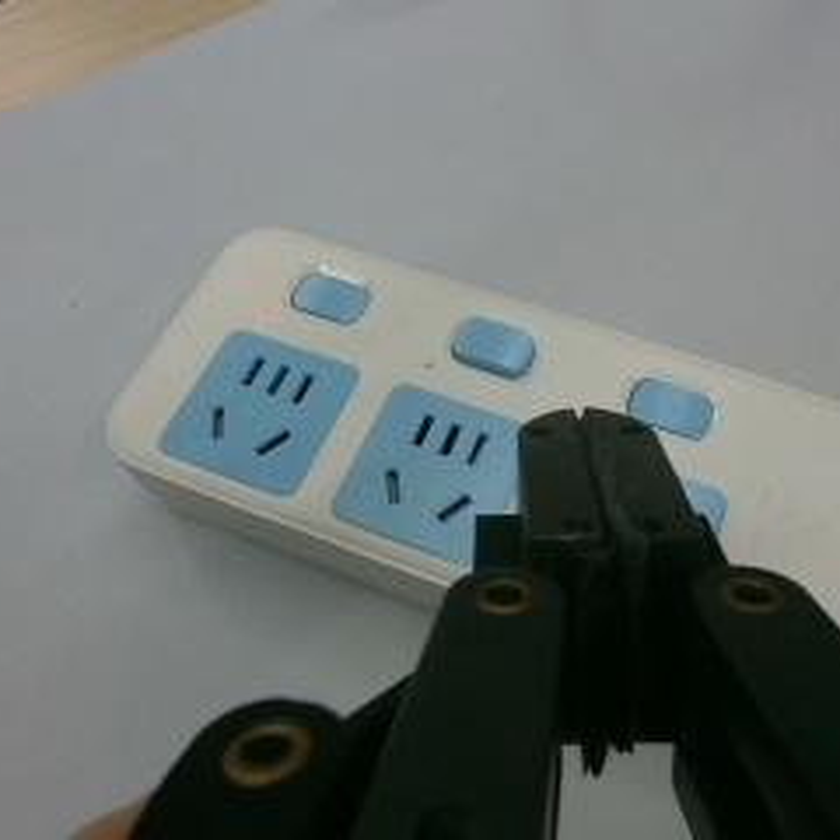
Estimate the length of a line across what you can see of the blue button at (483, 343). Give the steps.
True size: about 1.9 cm
Edge pixels: (455, 334), (531, 359)
Size in the image = sqrt((531 - 455)^2 + (359 - 334)^2) = 80 px
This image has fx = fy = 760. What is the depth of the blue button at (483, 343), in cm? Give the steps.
Depth = focal length * true size / size in the image = 760 * 1.9 / 80 = 18.1 cm
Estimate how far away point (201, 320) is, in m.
0.18
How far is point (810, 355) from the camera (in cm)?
21.3
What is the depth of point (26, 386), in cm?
20.5
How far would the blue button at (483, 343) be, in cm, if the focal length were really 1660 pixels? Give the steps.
Depth = focal length * true size / size in the image = 1660 * 1.9 / 80 = 39.4 cm
